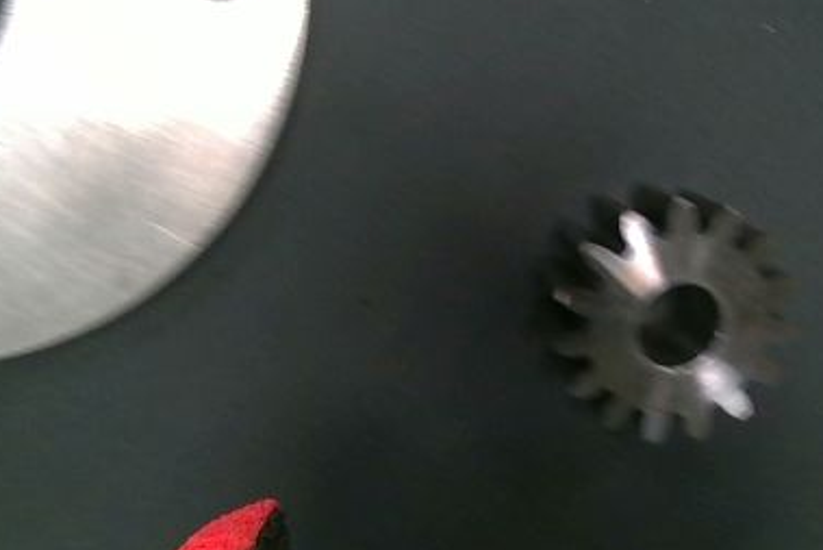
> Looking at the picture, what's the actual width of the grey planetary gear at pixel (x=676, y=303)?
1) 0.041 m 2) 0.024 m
1)
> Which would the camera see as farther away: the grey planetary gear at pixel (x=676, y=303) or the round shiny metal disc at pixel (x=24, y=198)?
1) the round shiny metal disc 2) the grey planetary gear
2)
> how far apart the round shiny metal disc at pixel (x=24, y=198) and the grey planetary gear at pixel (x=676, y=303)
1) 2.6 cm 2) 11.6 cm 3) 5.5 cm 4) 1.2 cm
2)
